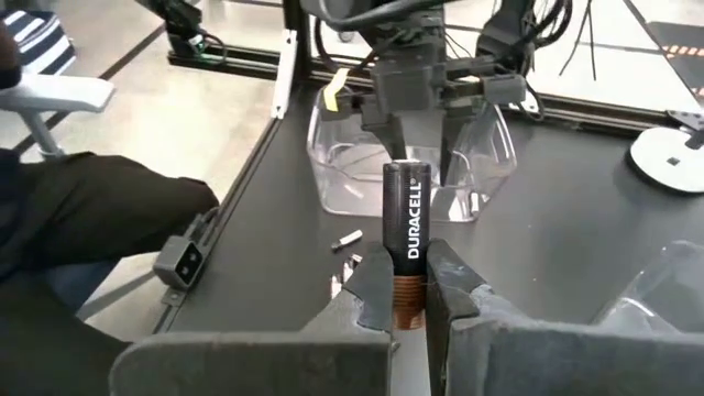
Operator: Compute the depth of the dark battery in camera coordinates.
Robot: 10.1 centimeters
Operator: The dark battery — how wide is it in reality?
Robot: 1.3 centimeters
